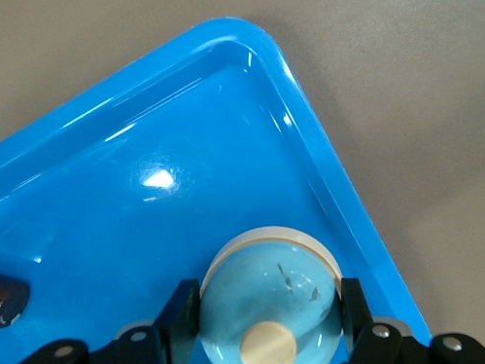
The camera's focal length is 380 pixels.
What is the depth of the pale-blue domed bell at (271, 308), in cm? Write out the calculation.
True size ≈ 5.1 cm
Edge pixels: (200, 308), (339, 308)
Size in pixels = 339 - 200 = 139 px
Depth = focal length * true size / size in pixels = 380 * 5.1 / 139 = 13.9 cm
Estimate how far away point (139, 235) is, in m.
0.26
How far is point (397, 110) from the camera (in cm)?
24.5
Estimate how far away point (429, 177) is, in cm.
24.9
